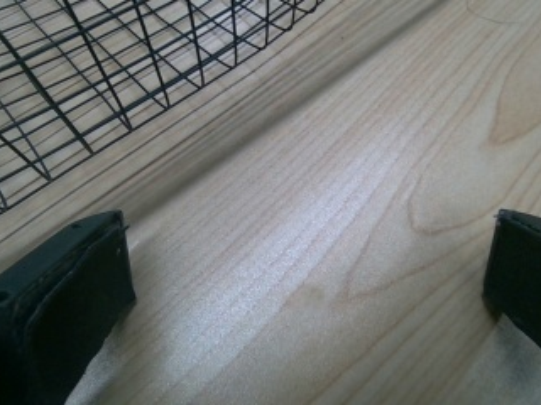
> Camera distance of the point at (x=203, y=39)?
14.1 cm
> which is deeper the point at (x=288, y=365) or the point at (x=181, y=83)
the point at (x=181, y=83)
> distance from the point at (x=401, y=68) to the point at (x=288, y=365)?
10.7 cm
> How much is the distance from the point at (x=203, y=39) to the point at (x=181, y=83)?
2.4 cm
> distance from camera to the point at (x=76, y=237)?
6.9 cm
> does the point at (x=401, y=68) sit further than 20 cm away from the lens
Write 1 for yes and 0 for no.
0
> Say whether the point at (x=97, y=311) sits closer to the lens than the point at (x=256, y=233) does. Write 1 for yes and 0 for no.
1
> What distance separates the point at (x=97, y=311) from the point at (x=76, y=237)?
1.5 cm
